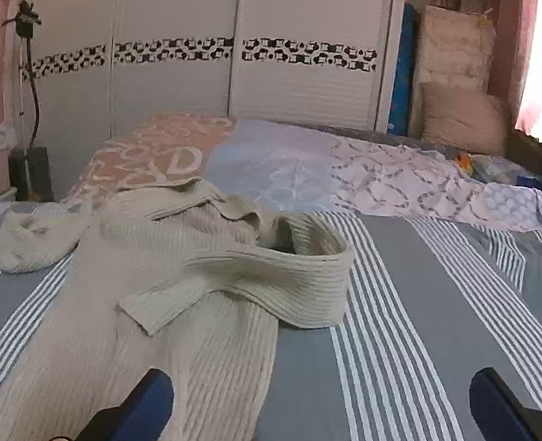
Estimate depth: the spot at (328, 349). Approximately 0.304 metres
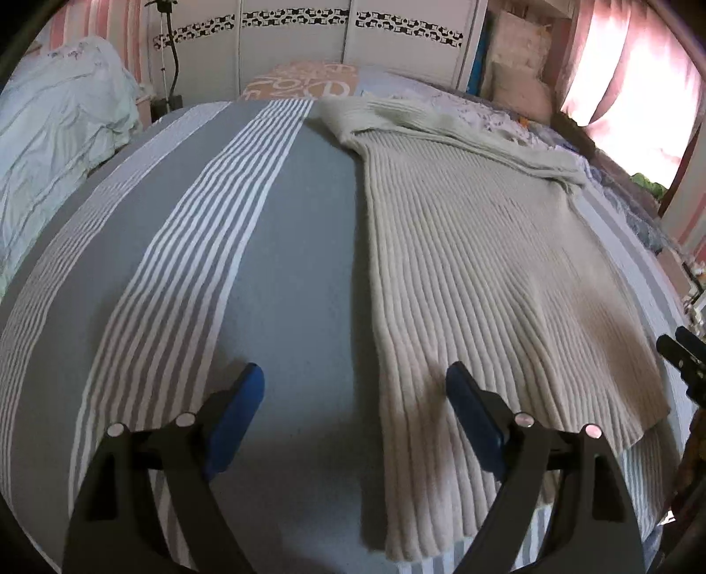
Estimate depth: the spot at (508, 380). Approximately 0.124 metres
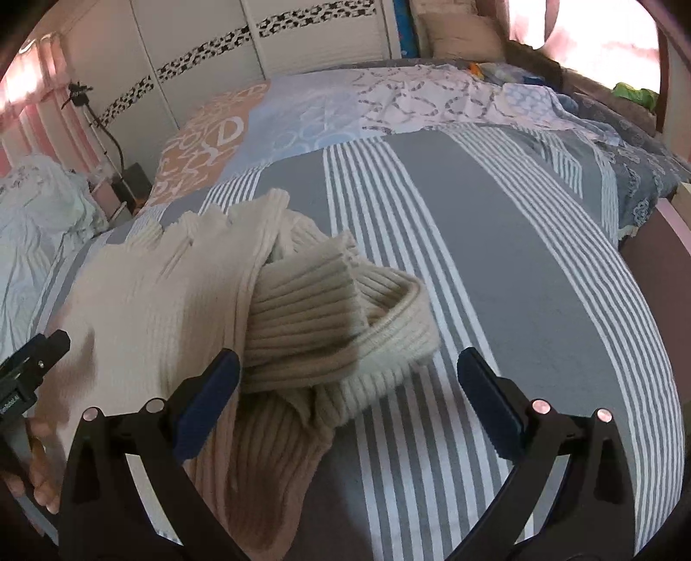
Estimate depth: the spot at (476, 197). Approximately 0.225 metres
